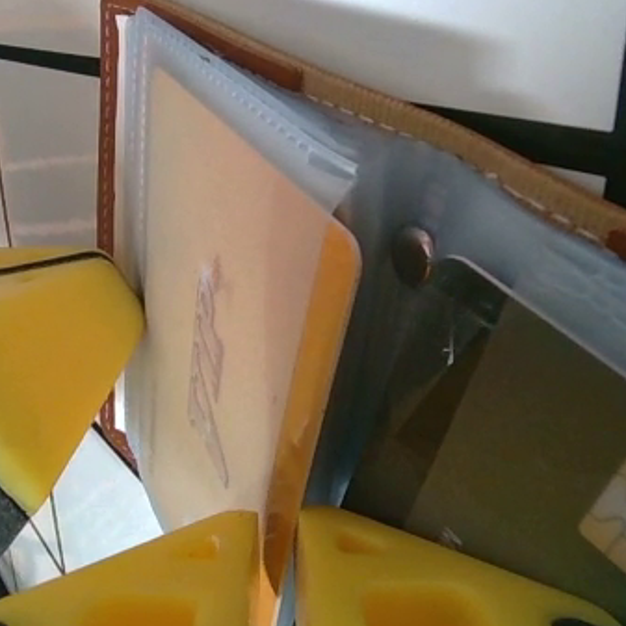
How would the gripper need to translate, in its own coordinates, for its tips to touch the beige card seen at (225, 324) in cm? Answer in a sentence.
My fingers reach the beige card seen at (225, 324) once I move 0.7 cm left, 2.3 cm up and 1.6 cm forward.
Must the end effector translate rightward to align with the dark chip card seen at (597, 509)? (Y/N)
Y
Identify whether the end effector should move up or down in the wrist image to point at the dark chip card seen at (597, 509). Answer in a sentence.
In the camera picture, the vertical way to aim at the dark chip card seen at (597, 509) is up.
